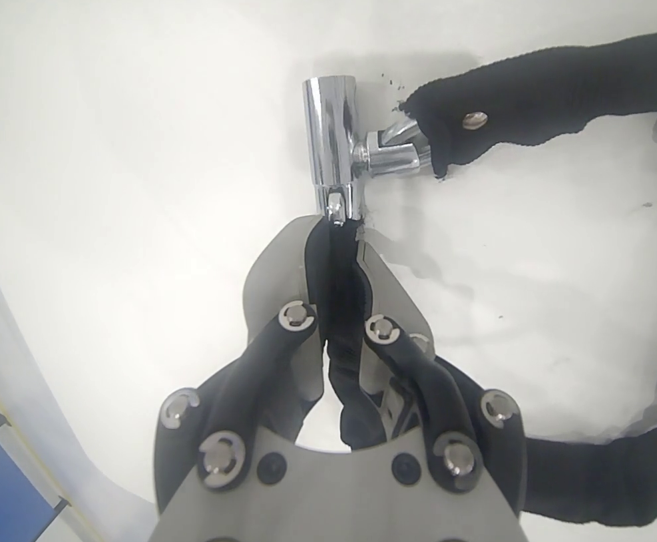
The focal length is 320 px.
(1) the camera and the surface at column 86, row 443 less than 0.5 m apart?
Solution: yes
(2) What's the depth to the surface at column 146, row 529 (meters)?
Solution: 2.377 m
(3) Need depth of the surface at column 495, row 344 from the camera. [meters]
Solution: 0.139 m
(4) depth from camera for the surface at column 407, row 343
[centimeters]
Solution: 8.5 cm
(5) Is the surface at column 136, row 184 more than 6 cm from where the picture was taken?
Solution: yes
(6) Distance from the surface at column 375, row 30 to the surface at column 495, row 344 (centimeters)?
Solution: 13.3 cm
